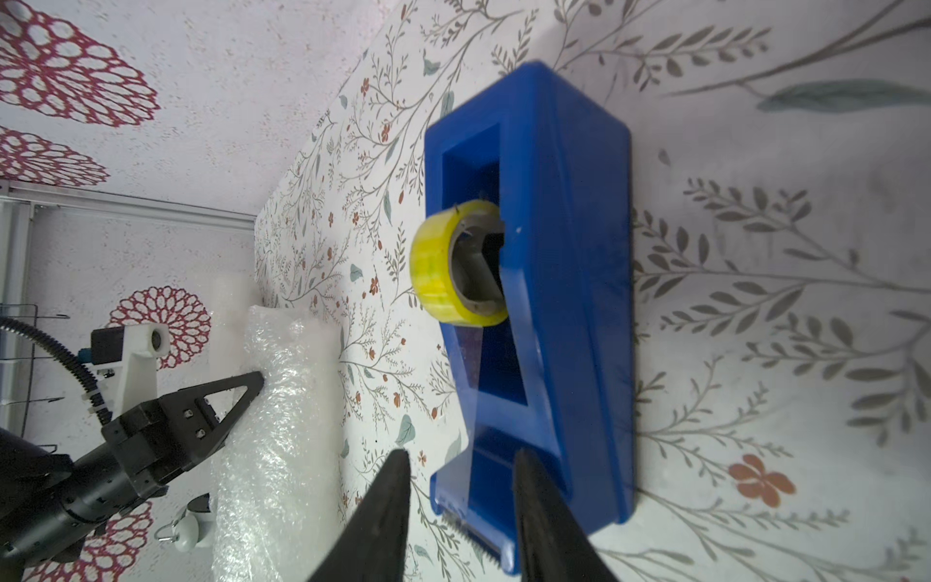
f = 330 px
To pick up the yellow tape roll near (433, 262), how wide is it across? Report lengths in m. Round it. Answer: About 0.03 metres
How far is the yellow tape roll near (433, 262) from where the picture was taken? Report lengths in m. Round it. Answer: About 0.11 metres
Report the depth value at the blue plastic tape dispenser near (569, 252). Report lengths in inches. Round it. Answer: About 4 inches
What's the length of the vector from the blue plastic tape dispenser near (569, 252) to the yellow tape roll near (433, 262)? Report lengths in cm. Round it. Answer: About 4 centimetres
